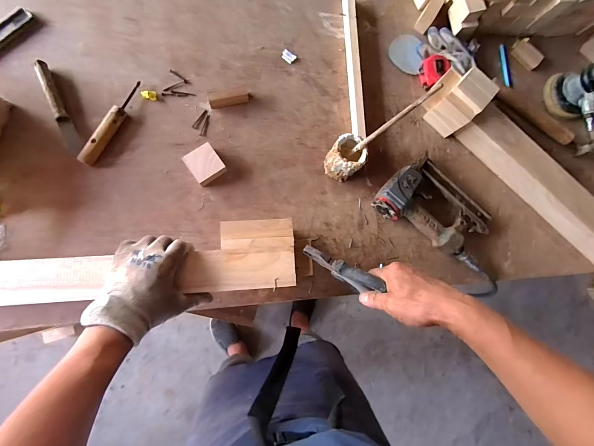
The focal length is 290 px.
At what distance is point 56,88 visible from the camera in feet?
1.784

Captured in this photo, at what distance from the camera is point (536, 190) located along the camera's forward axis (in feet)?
2.031

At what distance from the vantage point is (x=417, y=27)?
664mm

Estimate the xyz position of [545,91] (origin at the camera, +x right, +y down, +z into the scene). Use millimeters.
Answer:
(583, -310, 680)

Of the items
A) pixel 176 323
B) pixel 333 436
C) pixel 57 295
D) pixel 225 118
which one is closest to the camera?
pixel 333 436

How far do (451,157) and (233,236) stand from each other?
0.506 meters

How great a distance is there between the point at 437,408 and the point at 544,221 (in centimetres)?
102.5

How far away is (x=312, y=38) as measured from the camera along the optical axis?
637 mm

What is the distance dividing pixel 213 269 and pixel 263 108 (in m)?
0.352

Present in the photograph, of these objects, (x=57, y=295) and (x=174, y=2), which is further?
(x=174, y=2)

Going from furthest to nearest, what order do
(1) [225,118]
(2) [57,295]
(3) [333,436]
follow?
(1) [225,118], (2) [57,295], (3) [333,436]

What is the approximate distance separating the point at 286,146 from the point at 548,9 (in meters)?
0.621

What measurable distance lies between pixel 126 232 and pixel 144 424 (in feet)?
3.398

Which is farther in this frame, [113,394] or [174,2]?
[113,394]

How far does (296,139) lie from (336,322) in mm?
931

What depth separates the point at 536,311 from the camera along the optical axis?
1331 mm

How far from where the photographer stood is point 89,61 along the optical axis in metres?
0.566

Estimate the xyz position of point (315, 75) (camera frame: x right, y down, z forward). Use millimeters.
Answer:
(40, -322, 631)

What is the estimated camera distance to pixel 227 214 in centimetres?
58.5

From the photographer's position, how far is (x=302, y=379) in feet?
1.988

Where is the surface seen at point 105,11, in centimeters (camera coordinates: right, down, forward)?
(-38.3, -42.1, 57.8)

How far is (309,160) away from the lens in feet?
2.011

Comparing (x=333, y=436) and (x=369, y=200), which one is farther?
(x=369, y=200)
